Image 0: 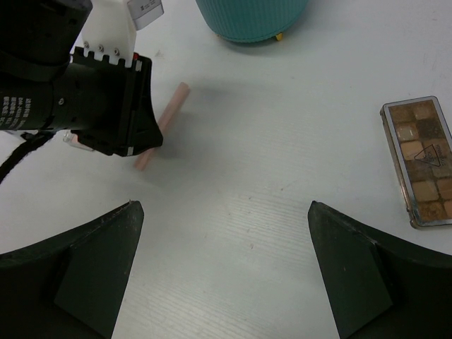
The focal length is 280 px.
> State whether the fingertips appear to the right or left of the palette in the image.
left
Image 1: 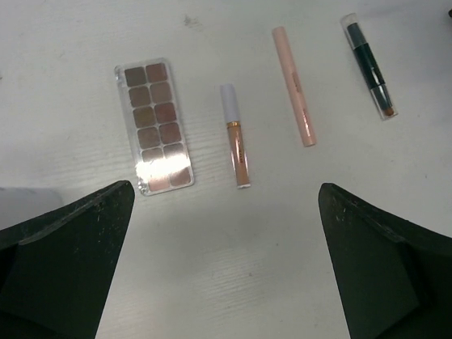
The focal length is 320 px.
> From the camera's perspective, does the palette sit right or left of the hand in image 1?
left
